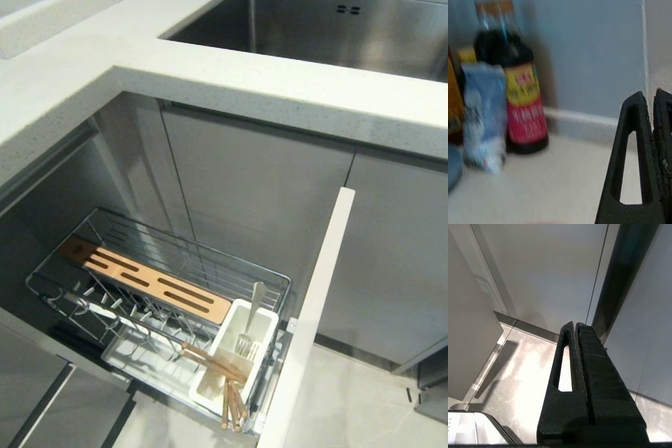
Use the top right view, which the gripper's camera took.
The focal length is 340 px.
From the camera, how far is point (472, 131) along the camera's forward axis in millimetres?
555

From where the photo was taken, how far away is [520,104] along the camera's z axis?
1.808 feet

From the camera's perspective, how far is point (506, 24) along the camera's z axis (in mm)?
545

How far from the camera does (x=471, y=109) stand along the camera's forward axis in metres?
0.558

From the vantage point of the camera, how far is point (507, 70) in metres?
0.533

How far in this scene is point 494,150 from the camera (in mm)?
552

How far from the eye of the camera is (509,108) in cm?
55.6

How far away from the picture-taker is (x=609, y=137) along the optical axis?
0.561m
